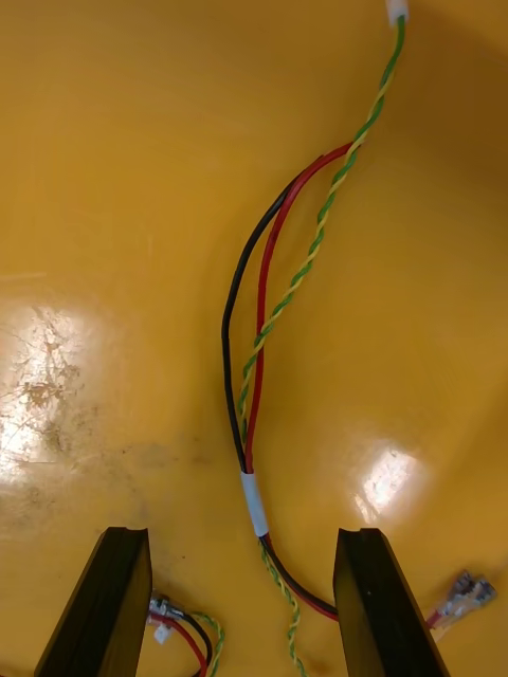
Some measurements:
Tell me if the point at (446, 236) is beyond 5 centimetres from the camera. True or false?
True
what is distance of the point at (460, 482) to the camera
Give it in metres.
0.131 metres, roughly.
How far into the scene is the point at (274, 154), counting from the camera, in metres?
About 0.099 metres.
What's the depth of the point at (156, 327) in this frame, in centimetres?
Maybe 11.2 centimetres.
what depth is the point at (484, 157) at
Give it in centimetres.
Maybe 10.0 centimetres.
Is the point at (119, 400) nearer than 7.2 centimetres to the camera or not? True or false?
False
